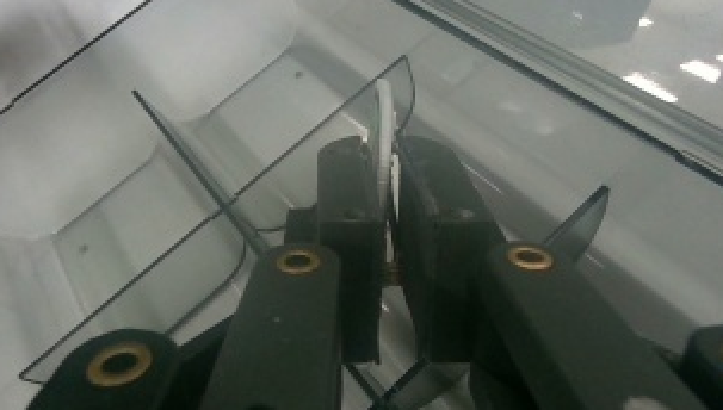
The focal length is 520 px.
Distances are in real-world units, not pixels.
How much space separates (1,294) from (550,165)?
14.5 cm

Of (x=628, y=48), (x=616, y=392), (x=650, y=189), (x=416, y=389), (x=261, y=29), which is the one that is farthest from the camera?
(x=261, y=29)

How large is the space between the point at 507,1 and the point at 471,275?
0.121 m

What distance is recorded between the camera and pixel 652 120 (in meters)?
0.132

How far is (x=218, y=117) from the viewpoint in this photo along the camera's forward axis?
0.173m

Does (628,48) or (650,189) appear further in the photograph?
(628,48)

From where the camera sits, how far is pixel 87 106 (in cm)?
14.5

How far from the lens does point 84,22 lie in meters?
0.228

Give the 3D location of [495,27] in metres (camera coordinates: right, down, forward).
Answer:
(0.042, -0.056, 0.162)

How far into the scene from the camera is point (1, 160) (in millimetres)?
139

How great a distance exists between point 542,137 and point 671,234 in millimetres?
38

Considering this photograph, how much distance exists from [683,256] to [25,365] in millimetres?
151

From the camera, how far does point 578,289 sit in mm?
65

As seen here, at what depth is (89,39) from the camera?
0.722 feet

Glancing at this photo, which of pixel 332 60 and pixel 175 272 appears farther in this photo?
pixel 332 60

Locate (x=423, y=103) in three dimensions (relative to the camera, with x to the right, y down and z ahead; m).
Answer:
(0.018, -0.030, 0.154)

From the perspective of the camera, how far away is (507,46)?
15.6 centimetres

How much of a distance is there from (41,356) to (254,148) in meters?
0.080

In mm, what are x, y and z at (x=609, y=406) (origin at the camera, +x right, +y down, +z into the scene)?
(23, 18, 48)

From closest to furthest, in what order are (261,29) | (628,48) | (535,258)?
(535,258)
(628,48)
(261,29)

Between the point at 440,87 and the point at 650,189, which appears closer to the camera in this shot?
the point at 650,189

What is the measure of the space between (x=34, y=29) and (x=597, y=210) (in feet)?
0.839

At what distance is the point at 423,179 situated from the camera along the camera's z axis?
8.7cm
